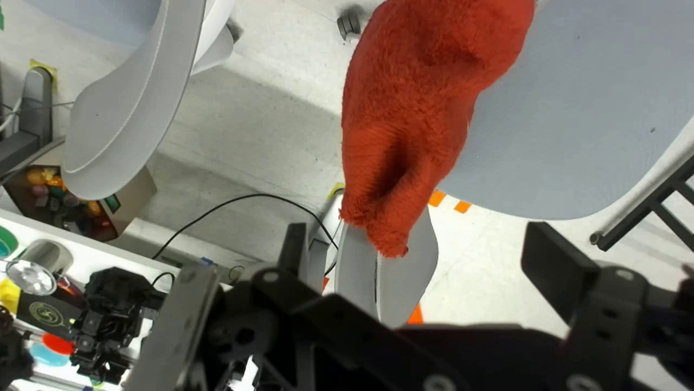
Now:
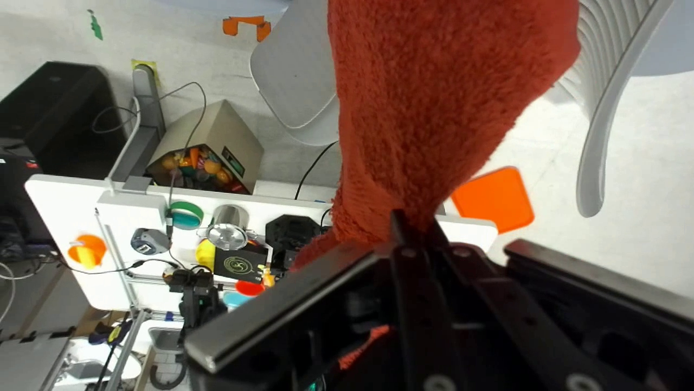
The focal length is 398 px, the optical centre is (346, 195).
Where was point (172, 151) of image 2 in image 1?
[39, 165]
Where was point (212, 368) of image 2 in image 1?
out of view
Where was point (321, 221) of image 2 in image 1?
[153, 285]
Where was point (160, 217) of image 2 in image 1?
out of view
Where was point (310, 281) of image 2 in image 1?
on the gripper
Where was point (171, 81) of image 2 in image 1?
[69, 93]
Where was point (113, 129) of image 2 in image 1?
out of view
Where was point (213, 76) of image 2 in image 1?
hidden
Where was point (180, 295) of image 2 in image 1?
out of view
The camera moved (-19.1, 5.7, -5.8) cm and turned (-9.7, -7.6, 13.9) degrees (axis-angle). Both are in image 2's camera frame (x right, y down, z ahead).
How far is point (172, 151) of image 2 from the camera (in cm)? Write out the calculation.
Same point in image 1: (39, 165)
Lens distortion: small
Without the rotation = (39, 165) rotated by (9.7, 7.6, -13.9) degrees = (107, 166)
Shift in x = 107 - 172 = -65 px
Pixels from centre = 107 - 346 = -239 px
Depth = (focal length * move right - pixels from centre * move ahead) / shift = (398 * (-19.1) - (-239) * (-5.8)) / (-65) = (-7601.8 - 1386.2) / (-65) = -8988 / (-65) = 138.3 cm
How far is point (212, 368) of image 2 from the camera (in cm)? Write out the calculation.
Same point in image 1: out of view, so can't triangulate
Depth: about 8.1 cm
